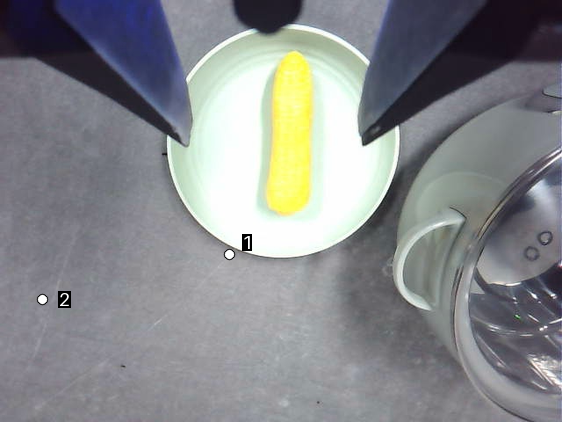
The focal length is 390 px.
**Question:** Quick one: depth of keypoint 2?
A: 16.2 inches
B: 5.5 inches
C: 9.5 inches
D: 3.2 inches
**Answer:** A: 16.2 inches

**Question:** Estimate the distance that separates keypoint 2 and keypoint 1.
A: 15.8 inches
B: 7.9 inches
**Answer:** B: 7.9 inches

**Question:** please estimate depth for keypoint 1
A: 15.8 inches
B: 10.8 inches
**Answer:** A: 15.8 inches

